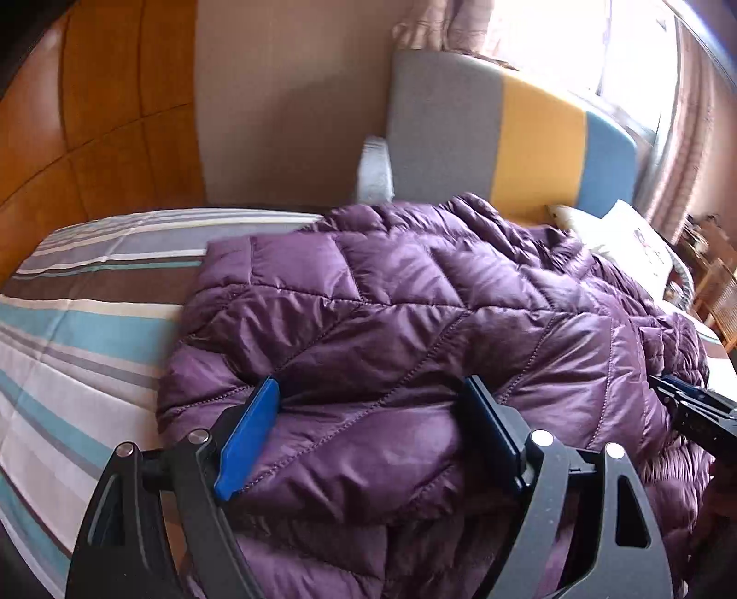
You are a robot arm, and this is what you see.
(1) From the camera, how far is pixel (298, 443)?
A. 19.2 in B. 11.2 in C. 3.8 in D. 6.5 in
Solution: C.
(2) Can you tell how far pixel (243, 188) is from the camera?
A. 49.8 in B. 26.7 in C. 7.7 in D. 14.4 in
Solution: A.
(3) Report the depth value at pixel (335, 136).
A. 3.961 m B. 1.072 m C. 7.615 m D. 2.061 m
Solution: B.
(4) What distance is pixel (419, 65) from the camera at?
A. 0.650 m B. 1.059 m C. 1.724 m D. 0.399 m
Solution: A.
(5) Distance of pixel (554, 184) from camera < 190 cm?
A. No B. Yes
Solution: B.
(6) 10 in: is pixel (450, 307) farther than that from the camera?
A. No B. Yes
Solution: A.
